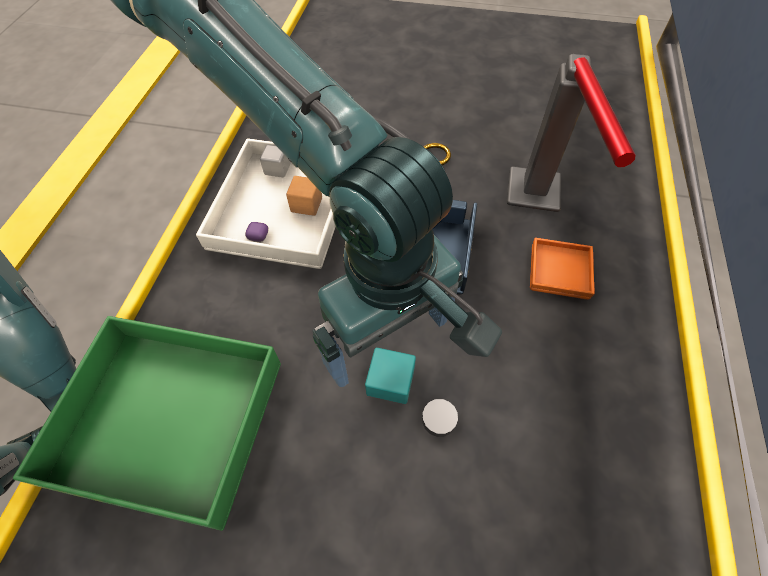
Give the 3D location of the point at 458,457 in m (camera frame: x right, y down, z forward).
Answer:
(0.083, 0.188, 0.525)

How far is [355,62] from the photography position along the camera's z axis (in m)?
0.921

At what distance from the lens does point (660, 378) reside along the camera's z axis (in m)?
0.572

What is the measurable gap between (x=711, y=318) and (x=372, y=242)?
1.561 m

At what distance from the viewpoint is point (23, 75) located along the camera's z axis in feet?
7.089

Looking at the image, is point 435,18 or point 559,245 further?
point 435,18

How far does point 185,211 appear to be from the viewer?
2.302 ft

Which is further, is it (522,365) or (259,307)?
(259,307)

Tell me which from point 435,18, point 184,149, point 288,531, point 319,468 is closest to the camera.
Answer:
point 288,531

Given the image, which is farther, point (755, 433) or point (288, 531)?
point (755, 433)

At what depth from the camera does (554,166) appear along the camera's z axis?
66.2 centimetres

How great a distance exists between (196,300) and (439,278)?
39.6cm

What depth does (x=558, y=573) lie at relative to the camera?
1.529ft

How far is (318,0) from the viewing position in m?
1.045

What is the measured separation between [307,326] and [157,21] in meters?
0.385

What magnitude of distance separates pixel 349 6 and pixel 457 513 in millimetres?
1014

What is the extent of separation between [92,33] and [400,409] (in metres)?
2.695

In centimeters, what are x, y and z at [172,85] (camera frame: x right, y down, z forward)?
(-94.2, -90.1, 210.9)

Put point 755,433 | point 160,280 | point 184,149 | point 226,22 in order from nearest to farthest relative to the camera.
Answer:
1. point 226,22
2. point 160,280
3. point 755,433
4. point 184,149

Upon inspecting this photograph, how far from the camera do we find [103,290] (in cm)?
153.7

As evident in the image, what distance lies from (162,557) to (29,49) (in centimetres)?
272.0

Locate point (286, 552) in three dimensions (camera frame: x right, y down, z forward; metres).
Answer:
(-0.098, 0.267, 0.478)

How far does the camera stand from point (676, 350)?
59.1cm
